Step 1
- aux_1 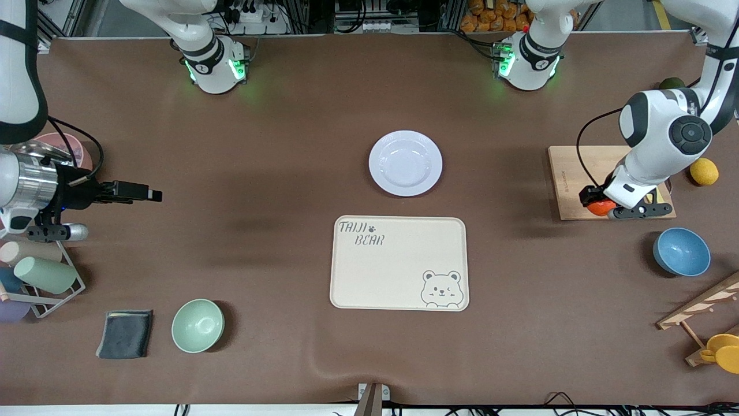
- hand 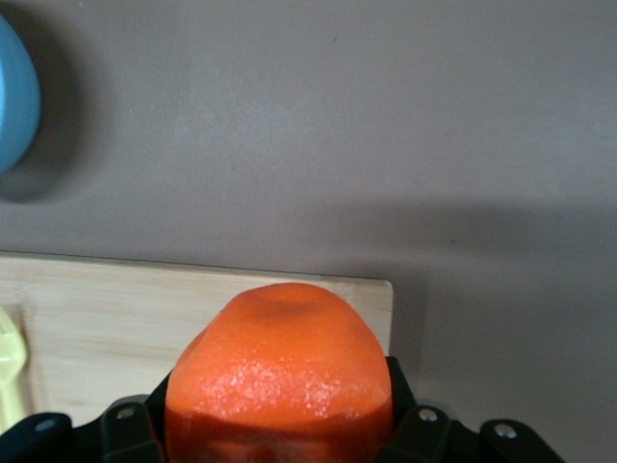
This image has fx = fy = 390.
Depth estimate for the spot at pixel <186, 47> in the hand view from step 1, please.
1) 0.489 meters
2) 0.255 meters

2)

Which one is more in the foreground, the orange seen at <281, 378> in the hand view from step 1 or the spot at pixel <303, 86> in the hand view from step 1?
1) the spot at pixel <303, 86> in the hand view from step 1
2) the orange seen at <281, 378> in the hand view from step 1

2)

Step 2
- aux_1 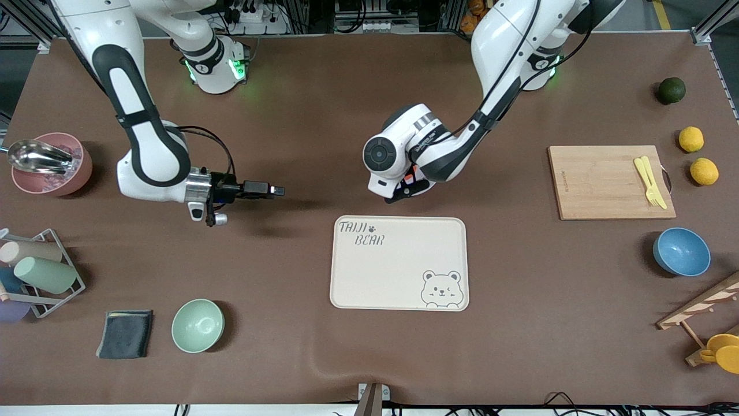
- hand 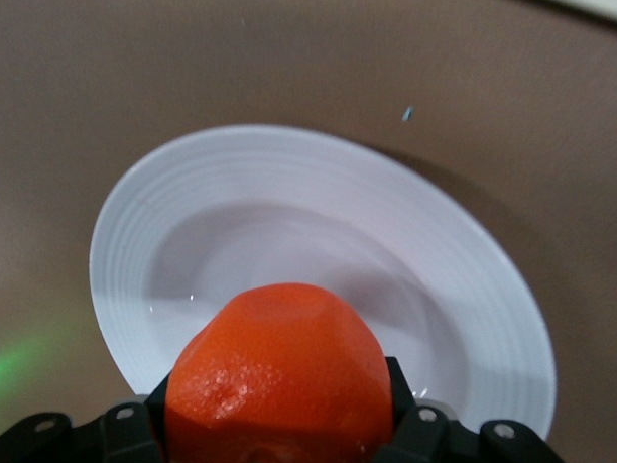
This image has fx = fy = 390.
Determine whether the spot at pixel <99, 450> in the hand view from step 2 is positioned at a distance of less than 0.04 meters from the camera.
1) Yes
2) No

2)

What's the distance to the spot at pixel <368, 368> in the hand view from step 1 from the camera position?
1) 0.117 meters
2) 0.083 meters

1)

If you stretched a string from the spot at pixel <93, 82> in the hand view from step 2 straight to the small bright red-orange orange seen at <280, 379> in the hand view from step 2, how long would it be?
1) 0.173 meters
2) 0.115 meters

1)

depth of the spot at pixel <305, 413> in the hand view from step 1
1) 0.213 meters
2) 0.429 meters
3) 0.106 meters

3)

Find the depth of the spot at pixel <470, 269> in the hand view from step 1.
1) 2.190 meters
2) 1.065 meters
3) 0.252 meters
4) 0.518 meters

3)

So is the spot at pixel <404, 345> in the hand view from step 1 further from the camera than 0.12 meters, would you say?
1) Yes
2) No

1)

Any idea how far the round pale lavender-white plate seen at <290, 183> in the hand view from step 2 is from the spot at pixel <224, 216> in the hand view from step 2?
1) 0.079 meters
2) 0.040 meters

2)

